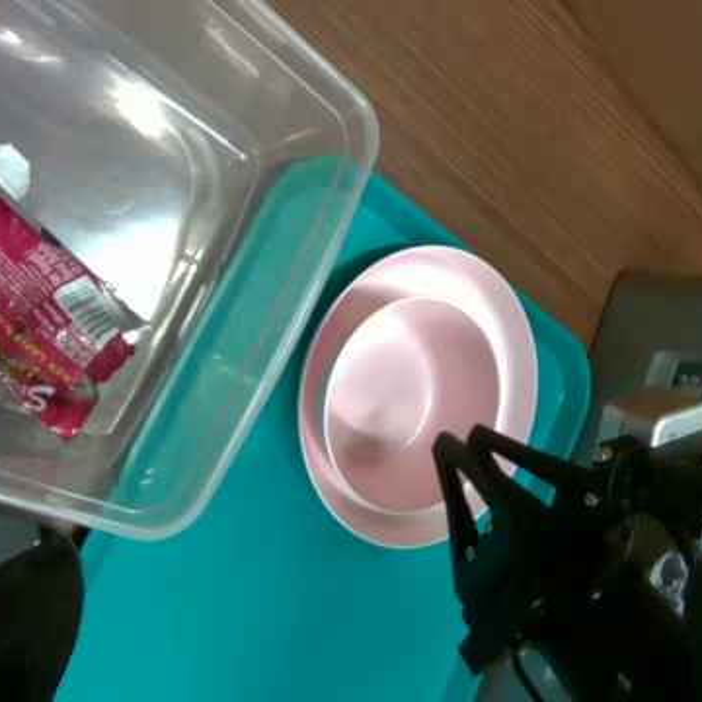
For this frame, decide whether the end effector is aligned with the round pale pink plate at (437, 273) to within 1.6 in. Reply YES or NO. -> NO
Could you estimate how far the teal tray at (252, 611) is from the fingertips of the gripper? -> approximately 12 in
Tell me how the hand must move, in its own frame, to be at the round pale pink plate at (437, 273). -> right: 1 in, down: 2 in, forward: 12 in
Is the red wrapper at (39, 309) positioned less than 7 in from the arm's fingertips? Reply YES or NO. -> NO
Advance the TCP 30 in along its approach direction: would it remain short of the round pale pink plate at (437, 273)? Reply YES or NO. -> NO
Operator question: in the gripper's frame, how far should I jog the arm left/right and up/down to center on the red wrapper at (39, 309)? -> left: 6 in, down: 1 in
